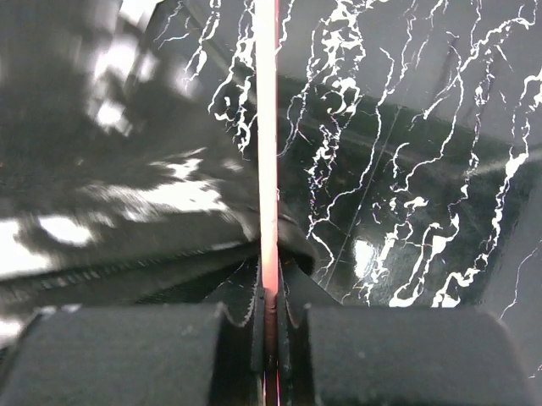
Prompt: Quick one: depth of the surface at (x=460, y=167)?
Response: The camera is 0.345 m from the surface at (x=460, y=167).

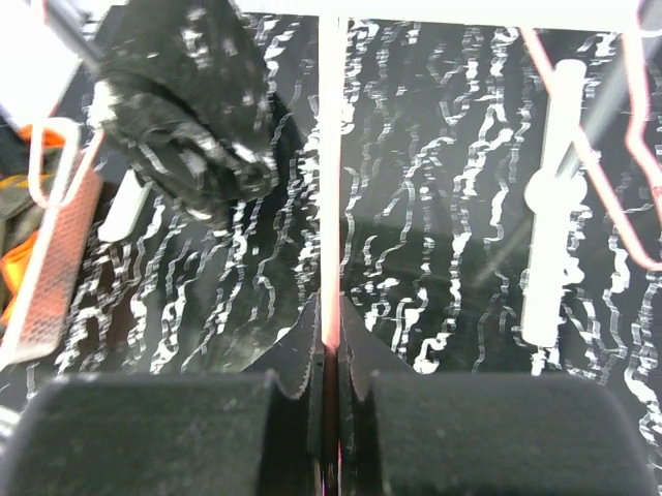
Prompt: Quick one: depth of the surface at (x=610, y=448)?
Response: The camera is 0.030 m from the surface at (x=610, y=448).

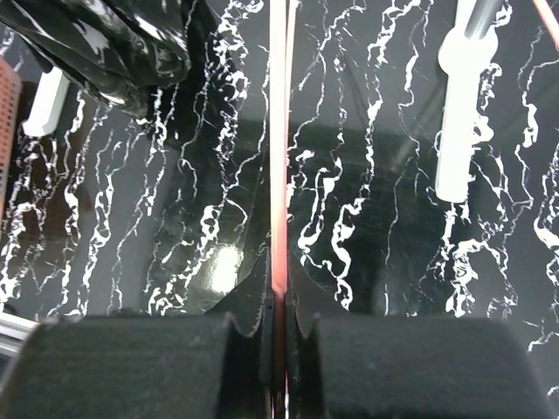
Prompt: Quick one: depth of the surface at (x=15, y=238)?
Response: The camera is 0.498 m from the surface at (x=15, y=238).

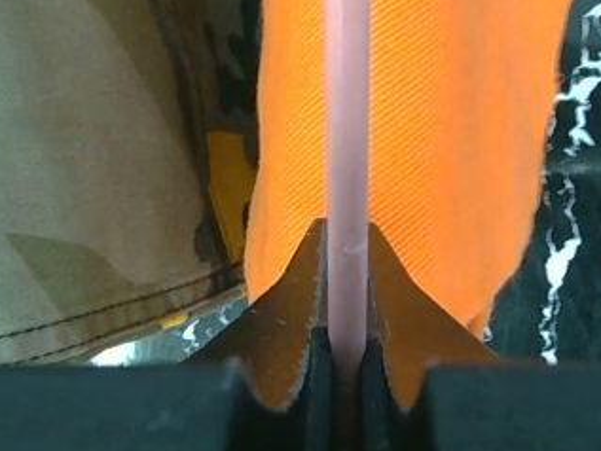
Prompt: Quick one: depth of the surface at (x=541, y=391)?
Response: The camera is 0.035 m from the surface at (x=541, y=391).

